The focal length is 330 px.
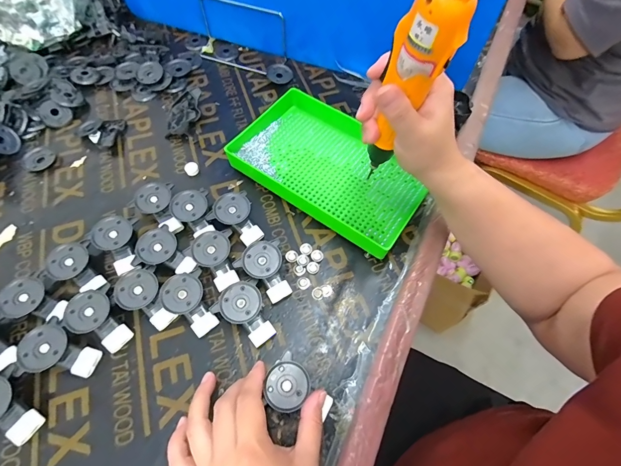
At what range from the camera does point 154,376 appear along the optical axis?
0.33 m

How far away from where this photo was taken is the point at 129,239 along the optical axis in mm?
386

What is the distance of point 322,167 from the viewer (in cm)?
44.7

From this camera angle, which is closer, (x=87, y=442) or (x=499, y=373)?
(x=87, y=442)

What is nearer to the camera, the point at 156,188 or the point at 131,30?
the point at 156,188

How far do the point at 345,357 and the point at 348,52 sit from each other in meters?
0.44

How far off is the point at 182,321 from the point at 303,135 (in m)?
0.29

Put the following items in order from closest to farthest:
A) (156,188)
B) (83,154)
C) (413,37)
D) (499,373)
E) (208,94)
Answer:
1. (413,37)
2. (156,188)
3. (83,154)
4. (208,94)
5. (499,373)

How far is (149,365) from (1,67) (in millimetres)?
535

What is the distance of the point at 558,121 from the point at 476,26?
1.541 ft

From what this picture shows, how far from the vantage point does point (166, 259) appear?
14.51 inches

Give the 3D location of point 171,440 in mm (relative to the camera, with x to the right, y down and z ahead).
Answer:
(-114, 171, 271)

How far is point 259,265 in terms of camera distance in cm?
36.5

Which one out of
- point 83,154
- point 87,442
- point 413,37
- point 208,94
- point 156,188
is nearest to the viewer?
point 413,37

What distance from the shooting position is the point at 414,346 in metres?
1.02

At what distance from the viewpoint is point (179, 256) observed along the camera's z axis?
378 millimetres

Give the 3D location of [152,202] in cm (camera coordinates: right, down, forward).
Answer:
(-19.2, -3.7, 40.0)

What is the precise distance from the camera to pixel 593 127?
0.76m

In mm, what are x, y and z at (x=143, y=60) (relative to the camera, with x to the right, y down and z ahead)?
(-277, -286, 547)

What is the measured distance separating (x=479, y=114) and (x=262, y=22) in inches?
14.51

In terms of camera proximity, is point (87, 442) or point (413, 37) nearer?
point (413, 37)

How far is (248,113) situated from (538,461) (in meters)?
0.51

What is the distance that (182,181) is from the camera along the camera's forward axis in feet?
1.48
